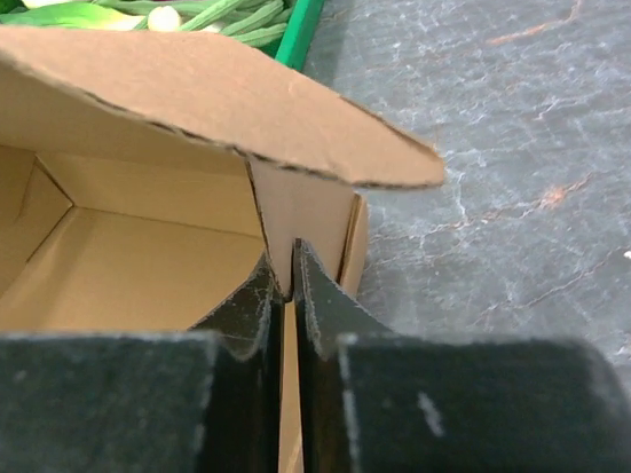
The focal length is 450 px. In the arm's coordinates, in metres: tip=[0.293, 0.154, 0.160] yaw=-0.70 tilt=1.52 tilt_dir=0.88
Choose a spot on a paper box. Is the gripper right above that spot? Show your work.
Paper box: at (119, 172)
Spot straight below the gripper: (341, 372)
Gap right in the picture ≈ -0.137 m
Gap up in the picture ≈ 0.125 m
Picture right, in the arm's axes = (cos(yaw), sin(yaw)) = (cos(-0.70), sin(-0.70)) = (0.765, -0.644)
Picture up, in the arm's axes = (-sin(yaw), cos(yaw)) = (0.644, 0.765)
Move = gap right · picture right + gap up · picture up = -0.137 · (0.765, -0.644) + 0.125 · (0.644, 0.765) = (-0.024, 0.184) m
Goal = tip + move = (0.293, 0.154) + (-0.024, 0.184) = (0.269, 0.338) m
Distance to move = √((-0.024)² + 0.184²) = 0.186 m
Lined up (within 0.02 m)? 0.186 ≥ 0.02, so no
